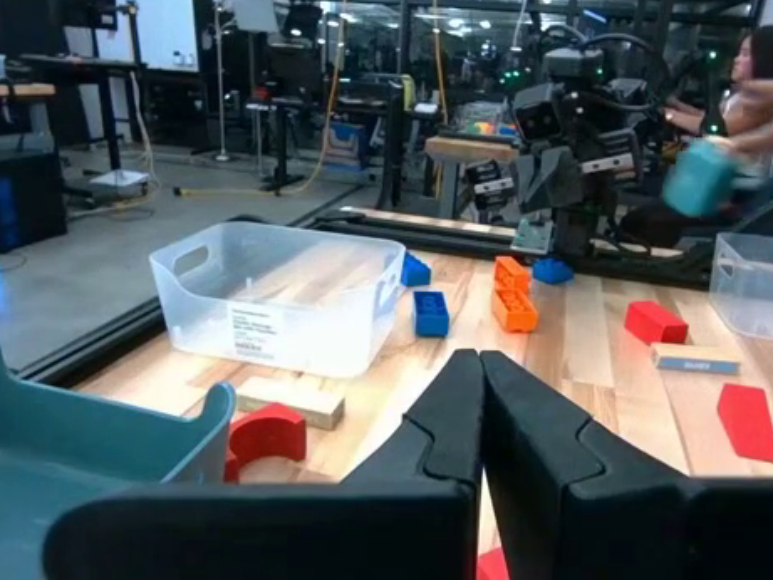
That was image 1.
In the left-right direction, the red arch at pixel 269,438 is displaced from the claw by 11 centimeters left.
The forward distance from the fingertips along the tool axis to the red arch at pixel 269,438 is 18 centimeters.
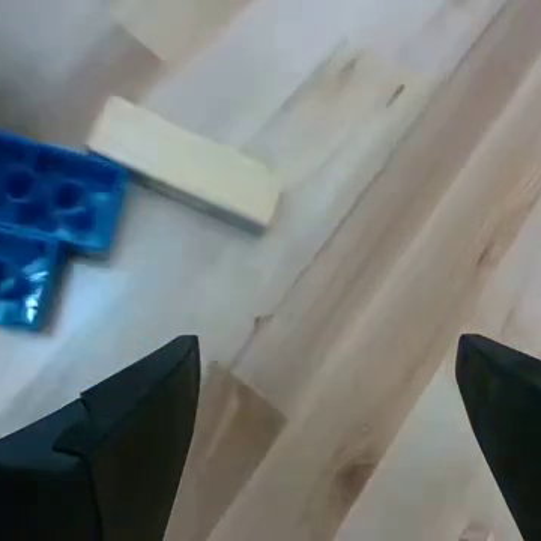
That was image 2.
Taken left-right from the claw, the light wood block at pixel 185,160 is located 5 centimeters left.
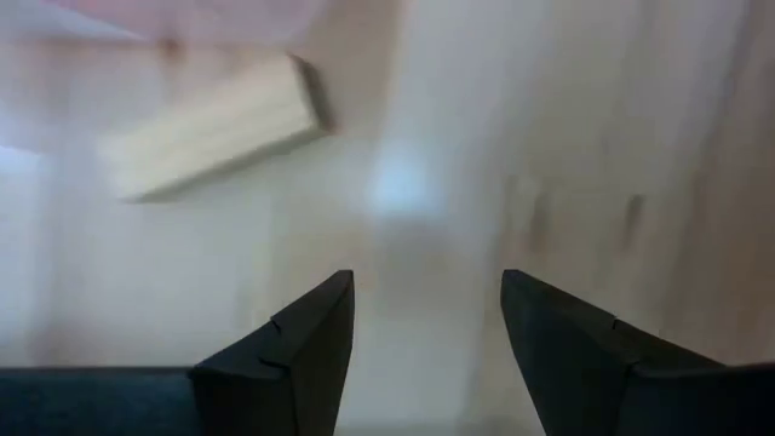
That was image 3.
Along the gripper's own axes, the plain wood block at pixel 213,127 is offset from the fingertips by 7 centimeters left, 4 centimeters up and 4 centimeters forward.
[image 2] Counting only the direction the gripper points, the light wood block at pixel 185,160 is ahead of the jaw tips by 10 centimeters.
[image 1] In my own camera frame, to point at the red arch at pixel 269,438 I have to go down.
